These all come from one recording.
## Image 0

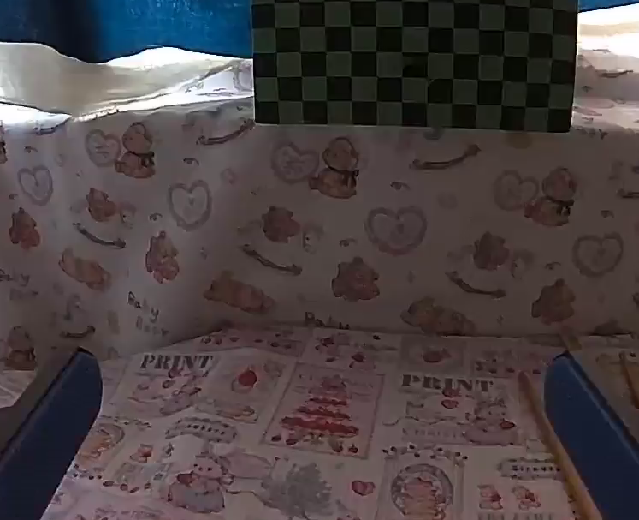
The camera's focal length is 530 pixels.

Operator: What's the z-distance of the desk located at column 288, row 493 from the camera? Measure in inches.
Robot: 8.8 in
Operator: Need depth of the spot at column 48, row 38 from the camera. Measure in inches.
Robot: 12.0 in
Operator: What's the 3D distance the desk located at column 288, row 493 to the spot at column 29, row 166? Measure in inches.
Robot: 11.4 in
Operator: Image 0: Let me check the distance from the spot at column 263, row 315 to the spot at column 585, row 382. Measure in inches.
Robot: 11.1 in
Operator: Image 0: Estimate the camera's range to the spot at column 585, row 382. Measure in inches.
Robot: 3.5 in
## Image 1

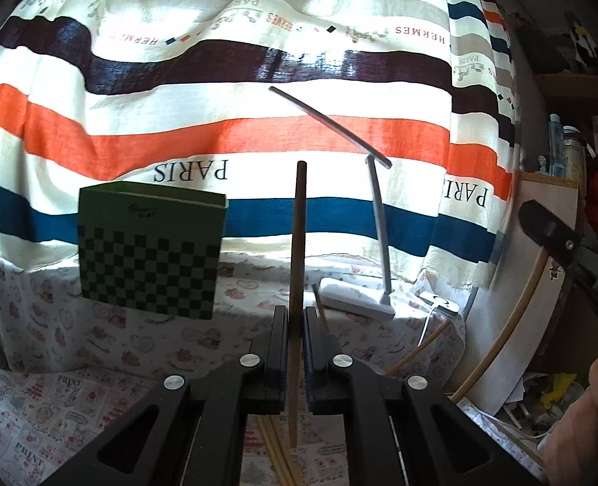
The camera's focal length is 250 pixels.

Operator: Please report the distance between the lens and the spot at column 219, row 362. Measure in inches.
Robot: 12.1 in
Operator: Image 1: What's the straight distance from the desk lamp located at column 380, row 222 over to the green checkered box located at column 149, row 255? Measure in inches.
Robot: 12.5 in
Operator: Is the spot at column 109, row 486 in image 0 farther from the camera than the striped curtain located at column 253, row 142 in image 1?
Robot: no
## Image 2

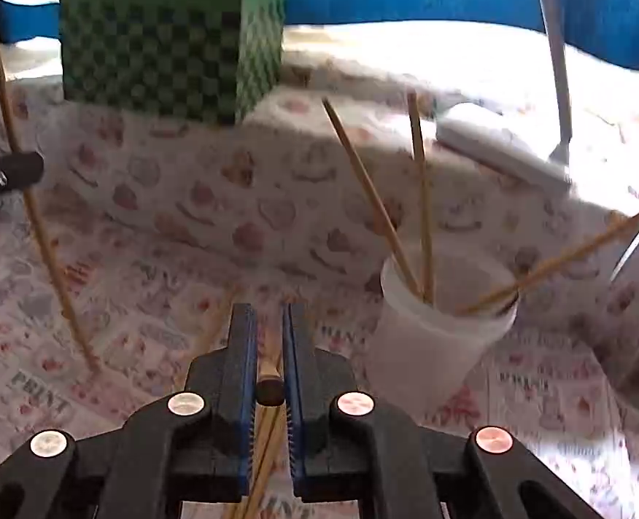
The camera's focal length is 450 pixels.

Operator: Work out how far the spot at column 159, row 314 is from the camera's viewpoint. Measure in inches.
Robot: 14.1 in
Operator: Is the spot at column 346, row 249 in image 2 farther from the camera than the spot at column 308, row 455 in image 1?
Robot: yes
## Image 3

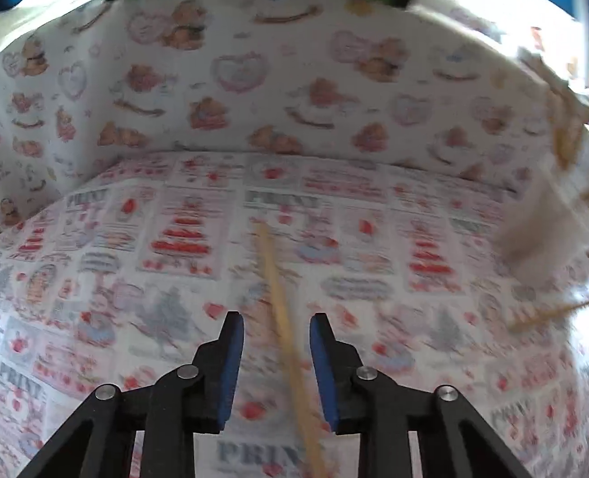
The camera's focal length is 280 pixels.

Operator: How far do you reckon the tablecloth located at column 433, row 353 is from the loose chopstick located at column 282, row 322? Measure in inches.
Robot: 3.9 in
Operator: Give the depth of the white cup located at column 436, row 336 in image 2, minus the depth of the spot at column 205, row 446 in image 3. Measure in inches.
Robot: 6.4 in
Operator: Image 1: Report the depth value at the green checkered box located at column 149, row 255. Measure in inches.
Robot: 8.7 in
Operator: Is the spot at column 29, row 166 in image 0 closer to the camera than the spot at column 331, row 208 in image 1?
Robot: yes
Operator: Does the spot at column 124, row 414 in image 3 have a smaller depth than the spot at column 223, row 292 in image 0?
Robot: yes
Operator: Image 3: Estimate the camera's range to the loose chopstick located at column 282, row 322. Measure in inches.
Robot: 5.9 in
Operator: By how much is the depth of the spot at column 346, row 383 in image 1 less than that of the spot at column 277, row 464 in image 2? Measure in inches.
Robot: 8.0 in
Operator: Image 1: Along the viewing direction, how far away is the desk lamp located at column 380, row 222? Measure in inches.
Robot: 14.2 in
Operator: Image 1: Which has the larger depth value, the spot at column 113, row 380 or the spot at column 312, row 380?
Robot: the spot at column 113, row 380
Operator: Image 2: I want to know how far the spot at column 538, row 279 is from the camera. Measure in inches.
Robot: 10.9 in
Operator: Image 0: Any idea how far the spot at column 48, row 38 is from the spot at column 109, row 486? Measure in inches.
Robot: 11.3 in
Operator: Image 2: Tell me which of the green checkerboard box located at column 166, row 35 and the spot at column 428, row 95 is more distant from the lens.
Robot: the spot at column 428, row 95
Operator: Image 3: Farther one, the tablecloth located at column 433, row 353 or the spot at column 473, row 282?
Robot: the spot at column 473, row 282
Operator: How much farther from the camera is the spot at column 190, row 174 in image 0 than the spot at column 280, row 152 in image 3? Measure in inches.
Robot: 3.8 in
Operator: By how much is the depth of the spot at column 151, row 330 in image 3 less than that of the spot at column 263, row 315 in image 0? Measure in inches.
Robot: 8.7 in
